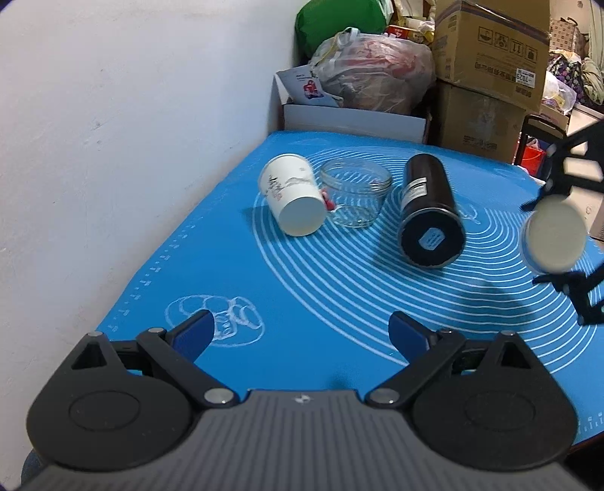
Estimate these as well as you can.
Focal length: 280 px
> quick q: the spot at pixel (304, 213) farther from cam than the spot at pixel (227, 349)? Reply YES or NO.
YES
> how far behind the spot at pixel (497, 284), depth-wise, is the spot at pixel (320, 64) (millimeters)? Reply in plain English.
446 mm.
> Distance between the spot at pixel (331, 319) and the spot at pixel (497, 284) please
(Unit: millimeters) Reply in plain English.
It comes to 188 mm.
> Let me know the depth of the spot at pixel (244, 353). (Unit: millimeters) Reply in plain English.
Maybe 191 mm.
